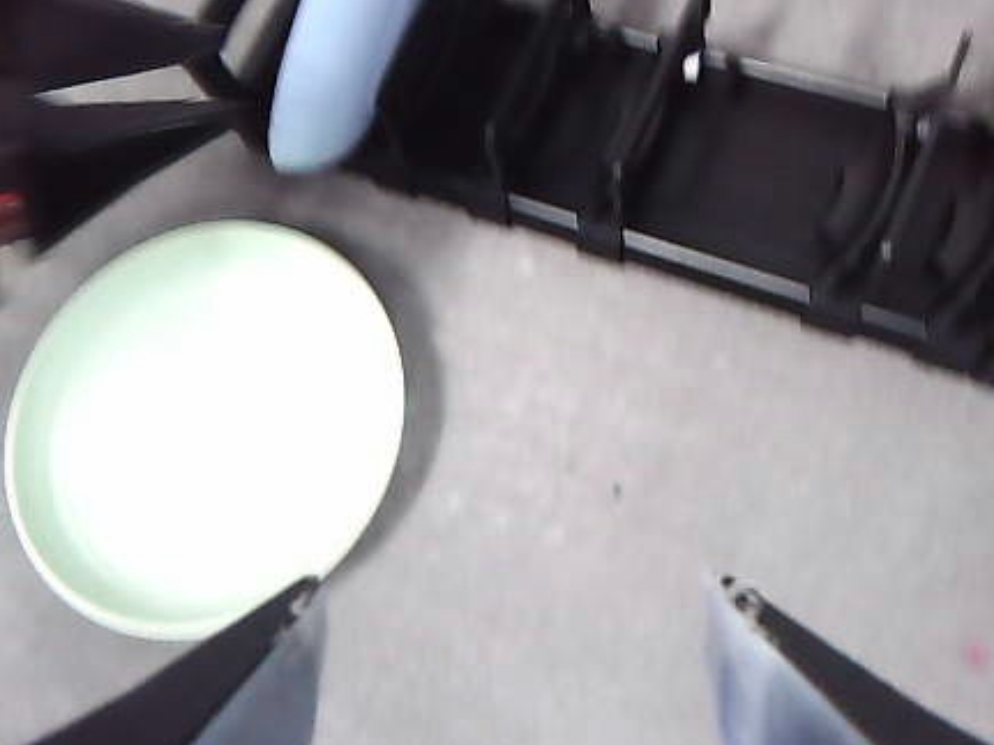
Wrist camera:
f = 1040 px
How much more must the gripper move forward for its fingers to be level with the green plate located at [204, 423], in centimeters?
37.6 cm
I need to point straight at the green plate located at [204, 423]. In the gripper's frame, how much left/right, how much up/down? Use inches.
6.4 in to the left; 4.9 in down
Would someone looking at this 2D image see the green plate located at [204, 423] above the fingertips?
yes
